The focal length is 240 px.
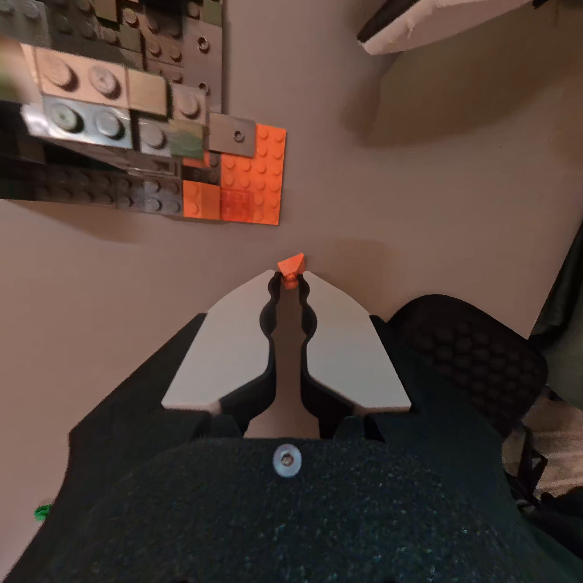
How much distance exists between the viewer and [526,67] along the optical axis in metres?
0.150

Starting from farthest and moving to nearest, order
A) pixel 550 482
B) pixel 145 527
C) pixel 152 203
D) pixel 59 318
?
pixel 550 482, pixel 59 318, pixel 152 203, pixel 145 527

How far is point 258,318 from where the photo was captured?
91mm

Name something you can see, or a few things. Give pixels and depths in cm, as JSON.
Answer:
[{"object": "small orange sloped brick", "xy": [290, 264], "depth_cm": 14.0}]

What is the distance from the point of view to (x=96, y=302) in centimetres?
13.3

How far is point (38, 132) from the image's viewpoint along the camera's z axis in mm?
53

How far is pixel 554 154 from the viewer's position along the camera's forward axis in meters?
0.173

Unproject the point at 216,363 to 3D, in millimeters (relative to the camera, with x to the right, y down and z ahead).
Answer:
(-23, 22, 74)

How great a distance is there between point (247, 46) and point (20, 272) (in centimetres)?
15.6

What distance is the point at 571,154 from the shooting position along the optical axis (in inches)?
6.96

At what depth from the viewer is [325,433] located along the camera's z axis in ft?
0.643

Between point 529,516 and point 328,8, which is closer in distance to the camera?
point 328,8

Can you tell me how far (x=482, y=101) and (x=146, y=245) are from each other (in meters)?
0.216

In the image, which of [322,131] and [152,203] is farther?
[322,131]

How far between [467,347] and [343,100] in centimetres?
18.5

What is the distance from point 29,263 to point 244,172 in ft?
0.380

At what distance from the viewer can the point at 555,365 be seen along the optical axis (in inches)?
8.94

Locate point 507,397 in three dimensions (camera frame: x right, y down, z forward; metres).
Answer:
(0.187, 0.091, 0.212)
